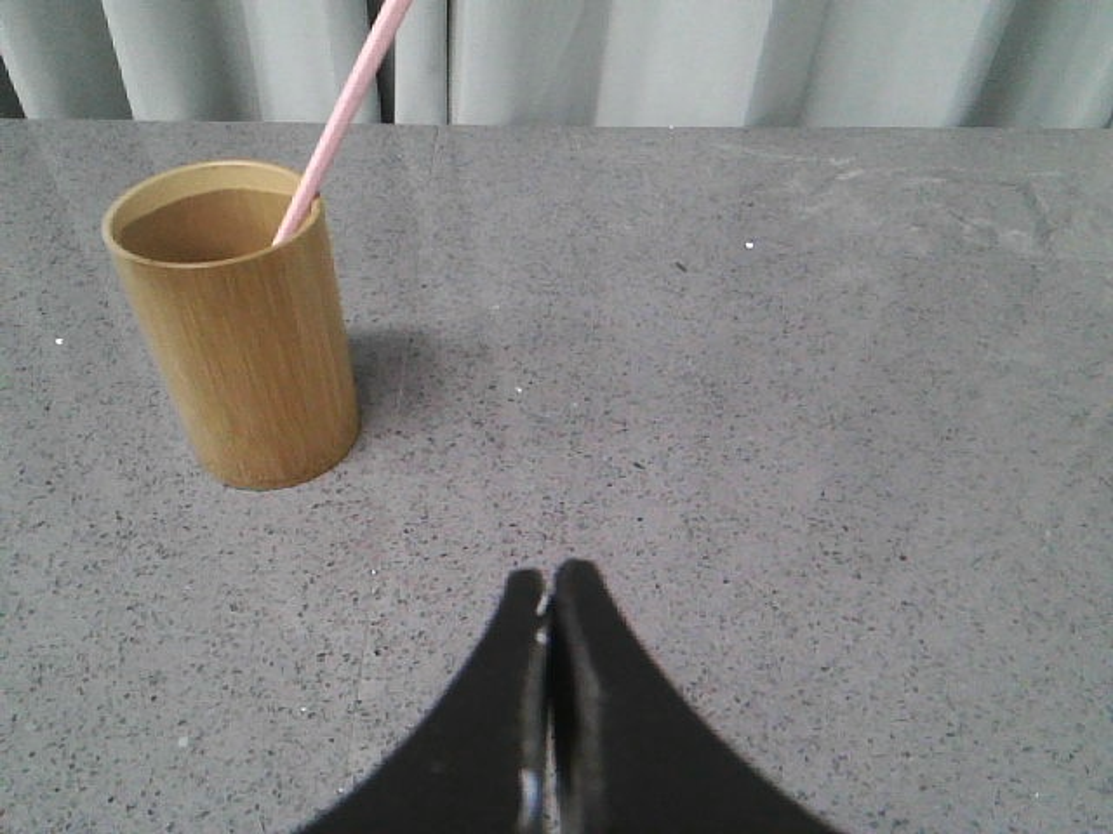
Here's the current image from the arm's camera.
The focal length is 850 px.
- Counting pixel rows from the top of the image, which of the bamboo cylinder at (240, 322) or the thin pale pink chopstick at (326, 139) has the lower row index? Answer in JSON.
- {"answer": "the thin pale pink chopstick"}
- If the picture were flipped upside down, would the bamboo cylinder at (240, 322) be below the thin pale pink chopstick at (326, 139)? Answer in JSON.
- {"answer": "no"}
